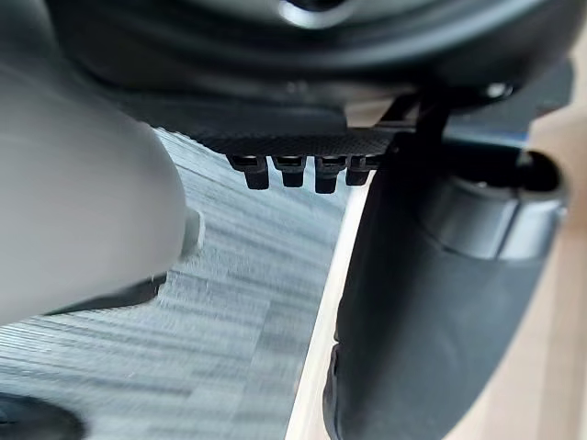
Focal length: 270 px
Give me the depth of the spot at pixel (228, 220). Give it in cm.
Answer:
53.7 centimeters.
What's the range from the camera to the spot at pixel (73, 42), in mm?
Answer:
45 millimeters.
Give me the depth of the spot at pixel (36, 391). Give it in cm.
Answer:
39.3 centimeters.
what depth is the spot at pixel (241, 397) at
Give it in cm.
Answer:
51.4 centimeters.
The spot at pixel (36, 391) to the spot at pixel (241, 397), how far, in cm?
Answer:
31.2 centimeters.
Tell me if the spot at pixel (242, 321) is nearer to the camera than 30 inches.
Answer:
Yes.
